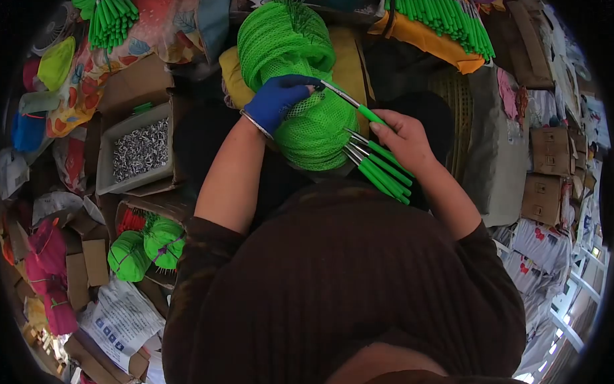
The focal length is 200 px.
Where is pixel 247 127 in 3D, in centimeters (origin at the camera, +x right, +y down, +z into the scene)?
(-8.6, -9.6, 28.0)

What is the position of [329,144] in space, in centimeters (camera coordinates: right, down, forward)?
(4.5, -9.3, 39.2)

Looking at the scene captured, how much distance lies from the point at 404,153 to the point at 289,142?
216 millimetres

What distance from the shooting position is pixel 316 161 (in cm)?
42.9

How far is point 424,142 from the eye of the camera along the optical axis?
260mm

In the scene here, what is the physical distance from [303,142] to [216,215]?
0.694 feet

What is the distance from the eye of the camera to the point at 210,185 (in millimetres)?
278

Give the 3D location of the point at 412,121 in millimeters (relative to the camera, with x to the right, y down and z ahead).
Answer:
(151, -103, 254)

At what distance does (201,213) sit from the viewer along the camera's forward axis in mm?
272

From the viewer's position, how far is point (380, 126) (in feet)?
0.918

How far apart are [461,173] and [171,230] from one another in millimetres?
1036

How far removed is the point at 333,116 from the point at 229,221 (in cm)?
24.8

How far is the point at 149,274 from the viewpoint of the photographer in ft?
2.189

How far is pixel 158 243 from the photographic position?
1.749 feet

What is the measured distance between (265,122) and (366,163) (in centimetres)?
21.2

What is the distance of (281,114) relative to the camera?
289mm

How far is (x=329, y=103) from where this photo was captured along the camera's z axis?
1.086 feet
